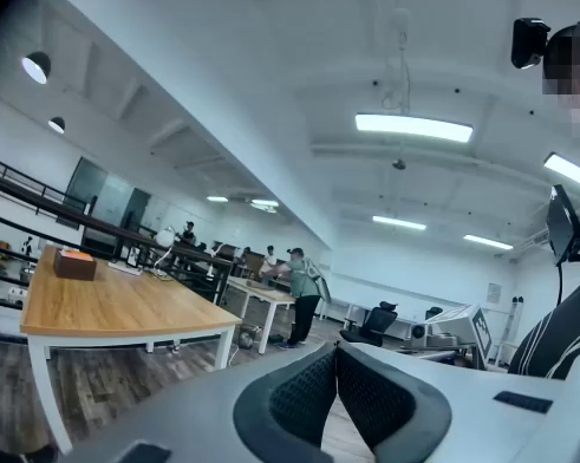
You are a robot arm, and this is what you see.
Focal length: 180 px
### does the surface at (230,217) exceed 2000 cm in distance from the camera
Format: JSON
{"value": false}

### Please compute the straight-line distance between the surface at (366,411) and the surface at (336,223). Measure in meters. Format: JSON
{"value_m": 5.552}

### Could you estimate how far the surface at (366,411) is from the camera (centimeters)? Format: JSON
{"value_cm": 5.7}

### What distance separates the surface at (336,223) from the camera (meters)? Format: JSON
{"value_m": 5.423}

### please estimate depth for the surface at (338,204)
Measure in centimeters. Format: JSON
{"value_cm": 495.3}

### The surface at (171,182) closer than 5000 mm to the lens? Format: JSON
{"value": false}

